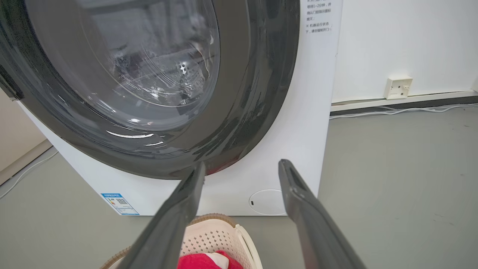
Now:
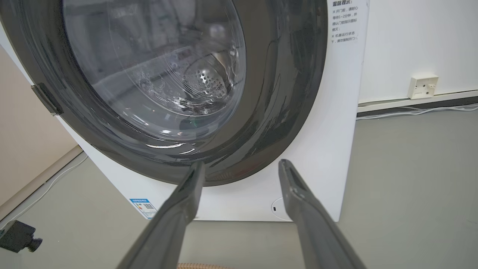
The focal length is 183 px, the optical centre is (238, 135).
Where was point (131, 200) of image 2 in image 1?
[103, 195]
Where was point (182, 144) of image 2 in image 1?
[151, 134]
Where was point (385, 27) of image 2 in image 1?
[364, 28]
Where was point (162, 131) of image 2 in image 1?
[130, 120]
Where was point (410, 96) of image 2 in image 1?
[386, 96]
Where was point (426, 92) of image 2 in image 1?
[401, 93]
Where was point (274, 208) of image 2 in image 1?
[251, 202]
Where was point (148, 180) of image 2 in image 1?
[120, 173]
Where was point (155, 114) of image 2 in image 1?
[124, 102]
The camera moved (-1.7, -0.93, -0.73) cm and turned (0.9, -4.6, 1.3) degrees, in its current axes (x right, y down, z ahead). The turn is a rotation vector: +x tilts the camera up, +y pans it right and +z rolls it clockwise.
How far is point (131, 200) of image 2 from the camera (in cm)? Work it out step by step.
In image 1: (103, 195)
Lens distortion: small
Corrected for the turn = (103, 195) rotated by (-0.9, 4.6, -1.3) degrees = (125, 198)
Disparity in x = 125 − 131 = -6 px, too small to triangulate
Estimated depth ≈ 52.7 cm
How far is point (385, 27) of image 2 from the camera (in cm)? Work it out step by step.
In image 1: (364, 28)
Lens distortion: too large to triangulate
Estimated depth ≈ 58.7 cm
